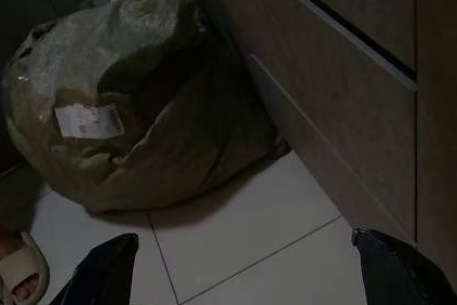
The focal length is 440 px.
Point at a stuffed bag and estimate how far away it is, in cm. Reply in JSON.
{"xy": [137, 91], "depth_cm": 79.1}
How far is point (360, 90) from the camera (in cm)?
42.0
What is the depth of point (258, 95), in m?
0.92
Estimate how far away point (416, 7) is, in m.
0.28
